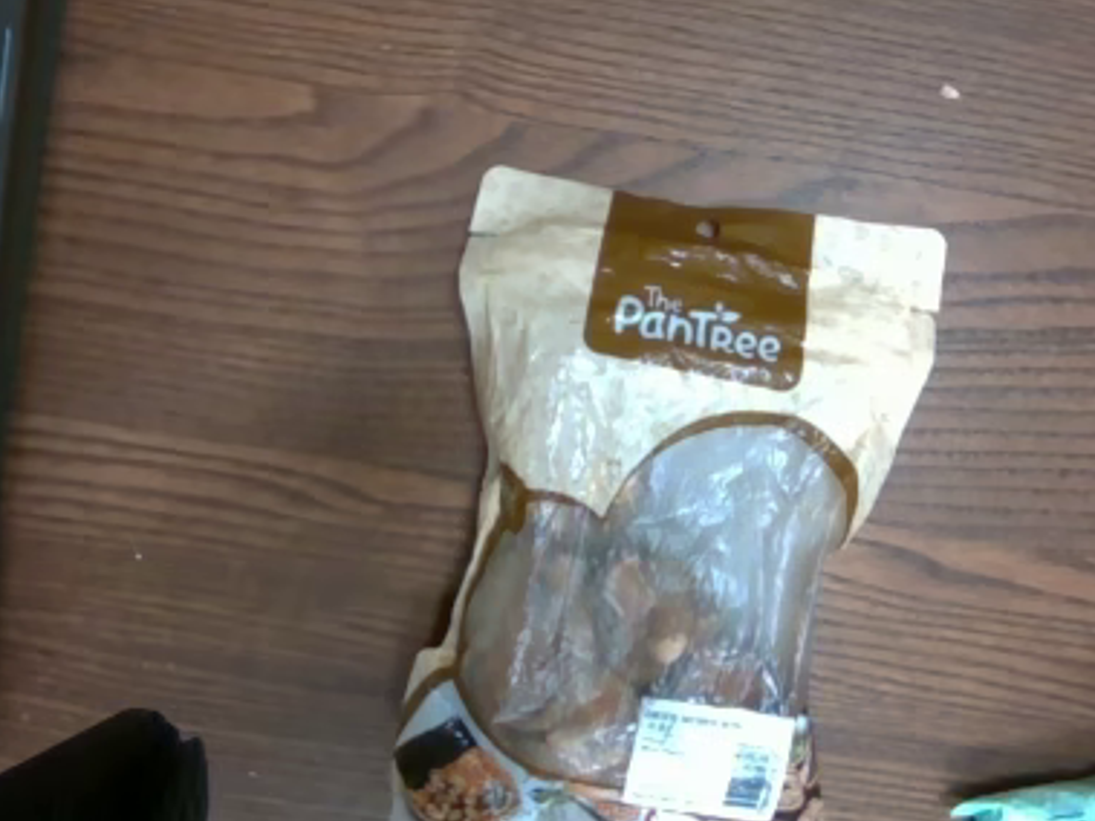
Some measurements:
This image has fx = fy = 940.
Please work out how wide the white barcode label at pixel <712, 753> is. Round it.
0.05 metres
